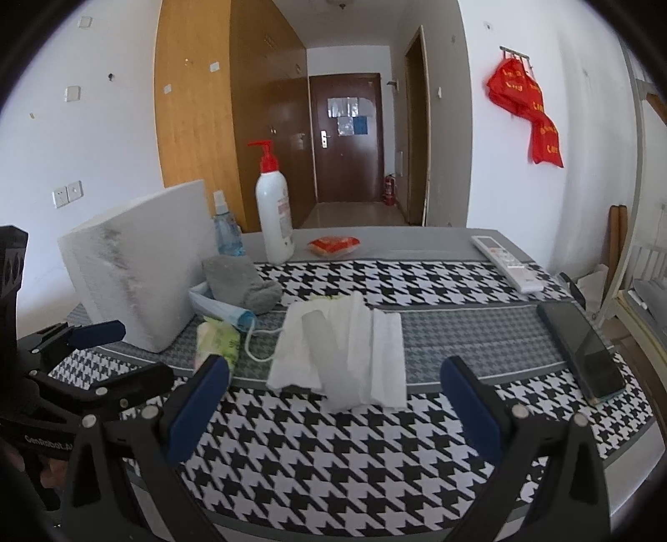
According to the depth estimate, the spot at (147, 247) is 211 mm from the camera.
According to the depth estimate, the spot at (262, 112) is 1501 mm from the camera.
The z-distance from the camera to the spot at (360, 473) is 137 mm.
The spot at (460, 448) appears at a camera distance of 141 mm.
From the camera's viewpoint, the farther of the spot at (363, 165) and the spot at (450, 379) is the spot at (363, 165).
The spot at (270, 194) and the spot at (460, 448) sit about 377 mm from each other.
